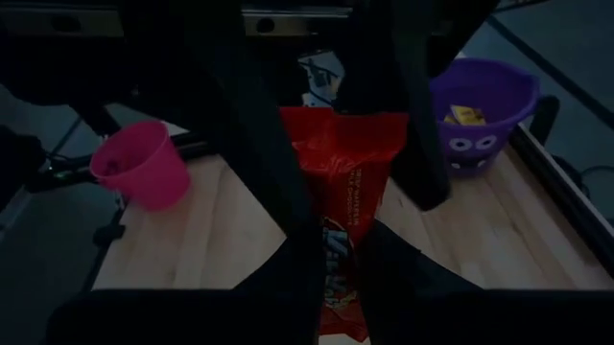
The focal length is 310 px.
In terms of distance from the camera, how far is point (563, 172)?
453 mm

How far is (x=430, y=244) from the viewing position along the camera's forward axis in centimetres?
43.9

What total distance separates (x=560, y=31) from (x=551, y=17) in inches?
8.90

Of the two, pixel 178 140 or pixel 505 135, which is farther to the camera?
pixel 178 140

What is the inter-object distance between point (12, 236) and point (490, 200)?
98.01 inches

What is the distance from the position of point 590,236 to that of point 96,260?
29.97 inches

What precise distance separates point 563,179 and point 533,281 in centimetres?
16.7

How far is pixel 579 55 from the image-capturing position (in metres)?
1.904

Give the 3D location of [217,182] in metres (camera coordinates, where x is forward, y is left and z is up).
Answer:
(0.626, 0.185, -0.016)

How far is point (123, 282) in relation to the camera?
0.513 meters

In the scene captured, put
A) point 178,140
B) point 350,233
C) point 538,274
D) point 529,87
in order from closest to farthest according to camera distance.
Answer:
point 350,233 → point 538,274 → point 529,87 → point 178,140

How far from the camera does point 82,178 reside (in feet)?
2.409

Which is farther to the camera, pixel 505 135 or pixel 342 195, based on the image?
pixel 505 135

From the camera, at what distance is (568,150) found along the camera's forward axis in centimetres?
145.4

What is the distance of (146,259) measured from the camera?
0.535m

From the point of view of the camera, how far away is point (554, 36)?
6.878ft

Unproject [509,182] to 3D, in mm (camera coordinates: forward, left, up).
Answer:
(477, -309, -12)

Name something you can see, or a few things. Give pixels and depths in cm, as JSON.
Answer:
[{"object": "red bar", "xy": [335, 225], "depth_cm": 8.7}, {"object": "yellow packet", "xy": [464, 114], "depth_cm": 48.4}]
